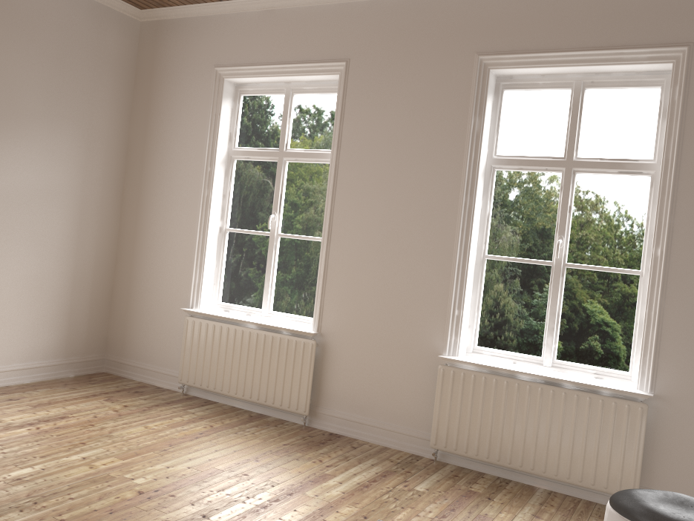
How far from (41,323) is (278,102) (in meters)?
2.51

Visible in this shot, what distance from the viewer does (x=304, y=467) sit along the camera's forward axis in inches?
150

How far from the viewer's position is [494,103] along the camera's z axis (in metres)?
4.30

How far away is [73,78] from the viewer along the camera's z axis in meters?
5.13

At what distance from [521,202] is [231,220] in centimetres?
236

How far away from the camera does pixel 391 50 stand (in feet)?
14.7

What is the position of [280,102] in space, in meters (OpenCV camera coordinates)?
(-0.52, -1.24, 5.16)

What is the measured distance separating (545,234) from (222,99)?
273cm

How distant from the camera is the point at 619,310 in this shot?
393 centimetres

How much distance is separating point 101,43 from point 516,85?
131 inches

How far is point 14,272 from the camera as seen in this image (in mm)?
4879

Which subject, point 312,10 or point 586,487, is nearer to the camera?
point 586,487

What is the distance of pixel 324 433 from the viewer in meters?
4.53

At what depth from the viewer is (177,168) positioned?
17.7ft

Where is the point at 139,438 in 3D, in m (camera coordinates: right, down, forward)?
(-1.26, 1.08, 4.01)

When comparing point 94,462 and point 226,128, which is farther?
point 226,128

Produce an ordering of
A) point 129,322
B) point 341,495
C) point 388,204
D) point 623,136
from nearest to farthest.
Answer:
point 341,495
point 623,136
point 388,204
point 129,322

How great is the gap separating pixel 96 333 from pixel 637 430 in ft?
13.9

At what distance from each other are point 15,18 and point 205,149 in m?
1.59

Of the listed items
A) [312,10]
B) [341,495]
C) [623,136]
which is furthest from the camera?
[312,10]

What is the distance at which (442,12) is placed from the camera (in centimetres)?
431

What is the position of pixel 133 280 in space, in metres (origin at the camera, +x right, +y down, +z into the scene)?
(-1.80, 0.17, 5.57)

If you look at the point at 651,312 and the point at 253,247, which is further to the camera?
the point at 253,247
